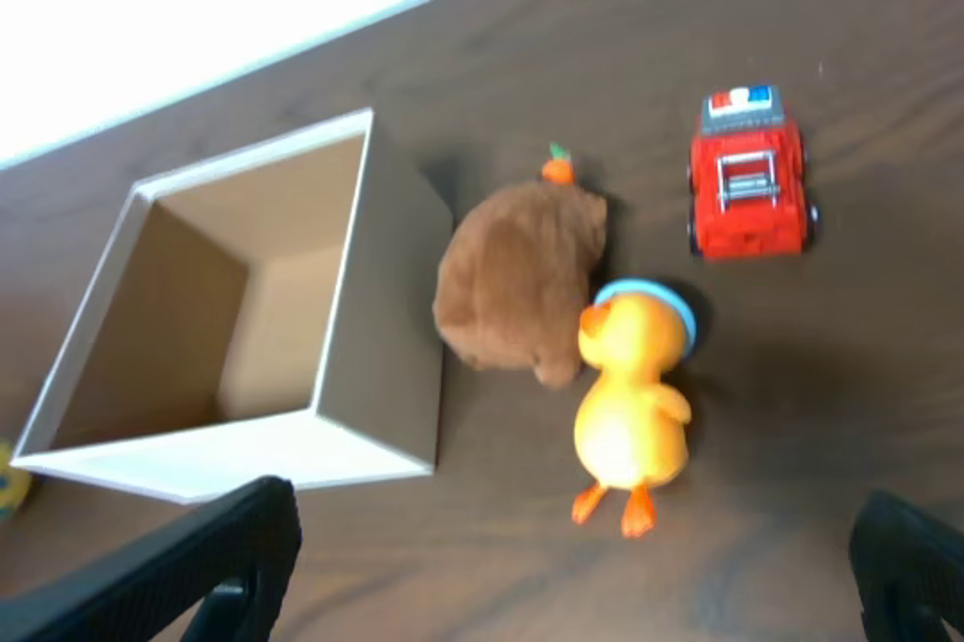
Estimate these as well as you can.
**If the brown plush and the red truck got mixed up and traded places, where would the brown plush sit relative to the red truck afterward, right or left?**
right

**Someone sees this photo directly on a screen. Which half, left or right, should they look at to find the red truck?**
right

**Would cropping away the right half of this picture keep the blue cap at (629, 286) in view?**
no

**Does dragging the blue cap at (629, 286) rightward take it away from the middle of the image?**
yes

